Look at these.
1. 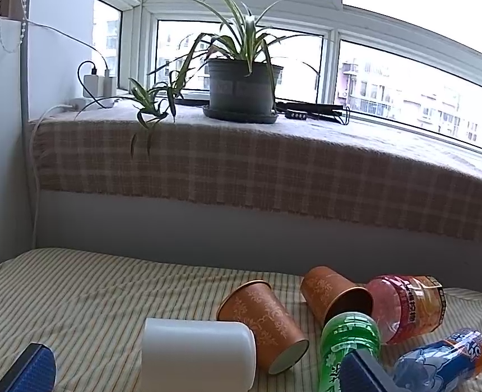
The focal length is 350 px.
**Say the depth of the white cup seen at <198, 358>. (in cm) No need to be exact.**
26cm

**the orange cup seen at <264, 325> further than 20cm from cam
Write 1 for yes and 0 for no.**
1

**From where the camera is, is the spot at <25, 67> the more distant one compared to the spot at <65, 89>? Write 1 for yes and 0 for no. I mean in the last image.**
0

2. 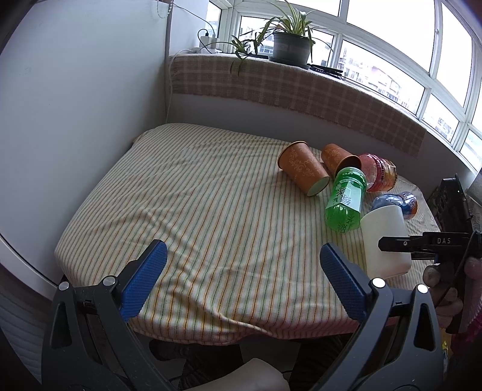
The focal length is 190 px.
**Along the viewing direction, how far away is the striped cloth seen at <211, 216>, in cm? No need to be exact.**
26cm

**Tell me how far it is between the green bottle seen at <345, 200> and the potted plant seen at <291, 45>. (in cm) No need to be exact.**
52cm

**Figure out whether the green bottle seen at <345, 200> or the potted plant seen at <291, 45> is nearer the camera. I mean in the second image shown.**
the green bottle

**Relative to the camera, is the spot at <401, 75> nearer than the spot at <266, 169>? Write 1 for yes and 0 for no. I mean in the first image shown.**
0

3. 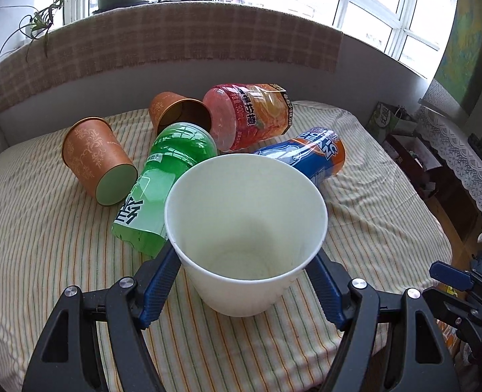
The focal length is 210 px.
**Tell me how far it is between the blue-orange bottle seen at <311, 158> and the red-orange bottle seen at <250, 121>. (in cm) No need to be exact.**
8cm

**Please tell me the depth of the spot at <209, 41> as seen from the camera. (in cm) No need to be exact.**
33cm

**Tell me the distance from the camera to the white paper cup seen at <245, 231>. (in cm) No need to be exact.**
15cm

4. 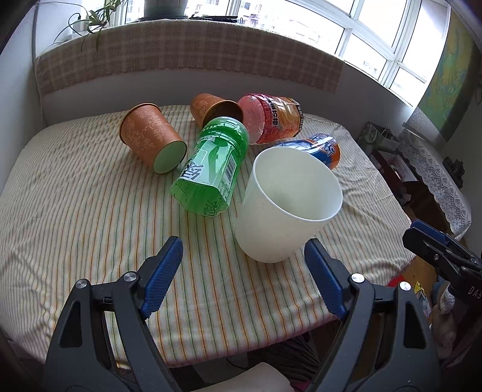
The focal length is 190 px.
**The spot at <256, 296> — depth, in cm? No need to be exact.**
16cm

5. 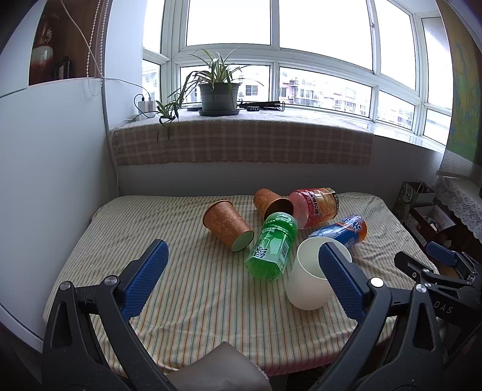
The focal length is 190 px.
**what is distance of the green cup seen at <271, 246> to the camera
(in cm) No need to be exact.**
27cm

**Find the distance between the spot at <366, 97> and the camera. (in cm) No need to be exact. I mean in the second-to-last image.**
54cm

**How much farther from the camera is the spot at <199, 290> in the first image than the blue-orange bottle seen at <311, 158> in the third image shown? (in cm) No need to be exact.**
26cm

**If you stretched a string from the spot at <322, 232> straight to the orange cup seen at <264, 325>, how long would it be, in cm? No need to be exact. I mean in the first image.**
31cm

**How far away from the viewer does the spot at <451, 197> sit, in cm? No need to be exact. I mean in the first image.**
57cm

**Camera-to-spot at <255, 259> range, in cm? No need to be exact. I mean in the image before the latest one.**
17cm

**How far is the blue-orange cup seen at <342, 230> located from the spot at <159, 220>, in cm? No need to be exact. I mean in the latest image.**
39cm

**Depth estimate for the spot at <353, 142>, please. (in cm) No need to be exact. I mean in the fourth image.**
42cm

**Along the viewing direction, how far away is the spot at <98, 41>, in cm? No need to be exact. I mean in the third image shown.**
24cm

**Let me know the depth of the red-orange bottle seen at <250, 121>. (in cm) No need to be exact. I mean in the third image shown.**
21cm

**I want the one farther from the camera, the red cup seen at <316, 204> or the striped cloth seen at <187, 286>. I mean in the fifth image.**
the red cup

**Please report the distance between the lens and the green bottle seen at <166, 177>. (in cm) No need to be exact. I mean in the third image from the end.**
15cm

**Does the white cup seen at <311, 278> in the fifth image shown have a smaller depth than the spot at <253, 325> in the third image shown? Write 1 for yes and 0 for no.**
0

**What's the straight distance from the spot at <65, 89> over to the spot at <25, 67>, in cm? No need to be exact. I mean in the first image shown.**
15cm

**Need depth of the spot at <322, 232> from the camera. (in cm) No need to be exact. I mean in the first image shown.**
60cm

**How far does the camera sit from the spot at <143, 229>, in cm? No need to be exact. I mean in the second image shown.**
22cm

